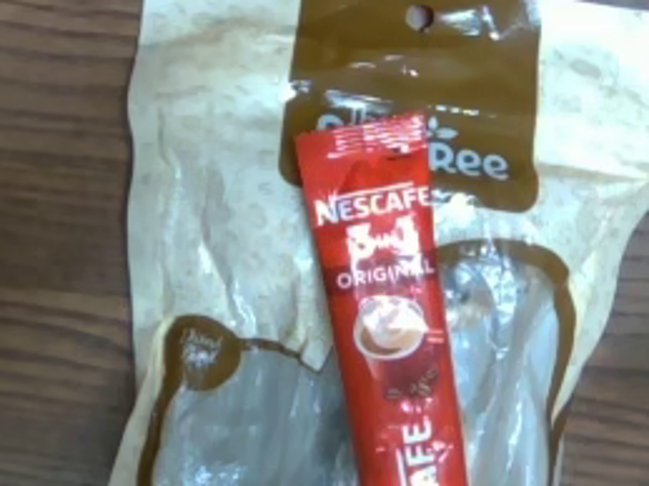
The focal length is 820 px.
* **pixel (597, 469) distance from viewpoint:** 10.1 inches
* **pixel (585, 108) distance from lens:** 9.4 inches
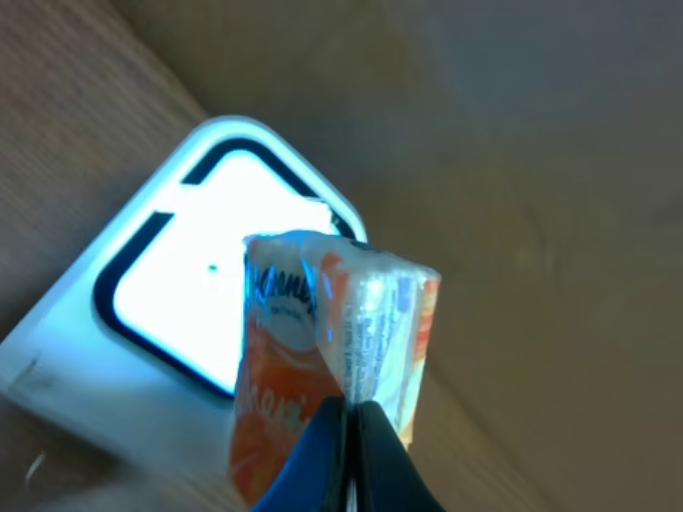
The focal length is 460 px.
* **pixel (539, 57) distance from viewpoint:** 6.8 inches
* **pixel (202, 376) distance from lens:** 6.2 inches
